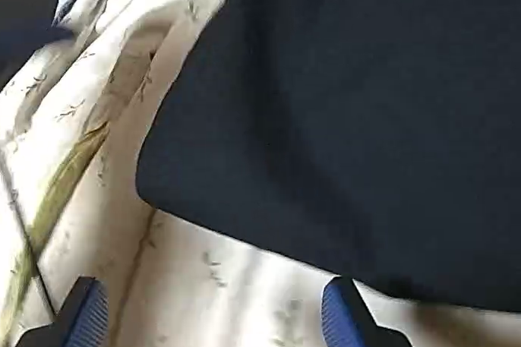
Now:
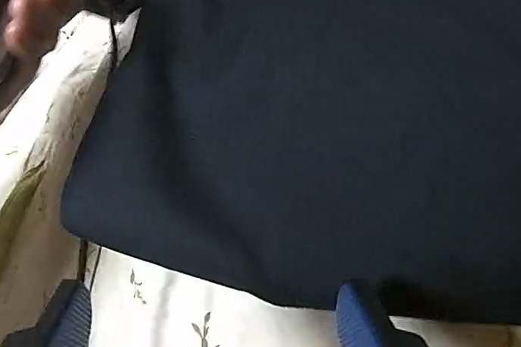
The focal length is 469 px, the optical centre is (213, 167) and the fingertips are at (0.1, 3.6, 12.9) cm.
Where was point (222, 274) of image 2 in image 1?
[323, 257]
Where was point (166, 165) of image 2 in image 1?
[262, 132]
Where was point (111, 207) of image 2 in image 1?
[194, 175]
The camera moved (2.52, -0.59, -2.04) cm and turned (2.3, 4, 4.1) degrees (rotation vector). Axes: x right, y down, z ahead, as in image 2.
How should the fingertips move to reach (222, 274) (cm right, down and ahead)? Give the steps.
In image 1: (323, 257)
Lens distortion: small
Without the rotation = (323, 257) rotated by (-2.3, -4, -4.1) degrees = (296, 268)
Disparity in x = 296 - 222 = 74 px
Pixels from centre = 296 - 213 = 83 px
Depth = (focal length · move right - pixels from centre · move ahead) / disparity = (469 · 2.52 - 83 · (-2.04)) / 74 = (1181.88 - (-169.32)) / 74 = 1351.2 / 74 = 18.3 cm
Right of the camera = (x - centre x) · depth / focal length = (222 - 213) · 18.3 / 469 = 0.4 cm
Down from the camera = (y - centre y) · depth / focal length = (274 - 167) · 18.3 / 469 = 4.2 cm
Offset = (right, down, depth) - fingertips = (0.4, 4.2, 18.3) - (0.1, 3.6, 12.9) = (0.3, 0.6, 5.4) cm
Is that point where the fingertips would close? no
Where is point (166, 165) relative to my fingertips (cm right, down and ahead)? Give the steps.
In image 1: (262, 132)
Lens distortion: small
Without the rotation = (262, 132) rotated by (-2.3, -4, -4.1) degrees = (227, 149)
Disparity in x = 227 - 166 = 61 px
Pixels from centre = 227 - 213 = 14 px
Depth = (focal length · move right - pixels from centre · move ahead) / disparity = (469 · 2.52 - 14 · (-2.04)) / 61 = (1181.88 - (-28.56)) / 61 = 1210.44 / 61 = 19.8 cm
Right of the camera = (x - centre x) · depth / focal length = (166 - 213) · 19.8 / 469 = -2.0 cm
Down from the camera = (y - centre y) · depth / focal length = (165 - 167) · 19.8 / 469 = -0.1 cm
Offset = (right, down, depth) - fingertips = (-2.0, -0.1, 19.8) - (0.1, 3.6, 12.9) = (-2.1, -3.7, 6.9) cm
Is that point where the fingertips would close? no
